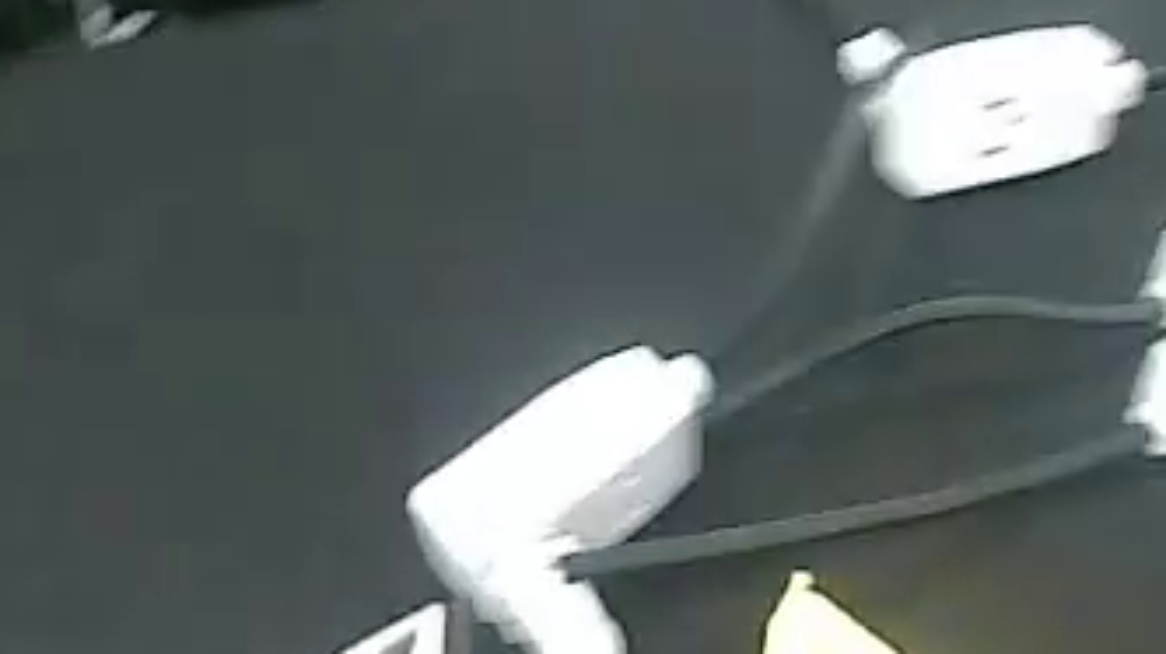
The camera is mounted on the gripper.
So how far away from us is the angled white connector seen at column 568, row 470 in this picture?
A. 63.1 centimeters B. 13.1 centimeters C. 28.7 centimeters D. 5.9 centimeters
C.
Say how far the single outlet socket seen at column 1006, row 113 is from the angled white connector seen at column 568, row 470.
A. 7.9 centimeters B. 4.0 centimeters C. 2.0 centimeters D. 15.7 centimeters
D.
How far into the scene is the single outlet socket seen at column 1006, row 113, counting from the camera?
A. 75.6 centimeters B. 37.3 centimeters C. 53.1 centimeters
B.
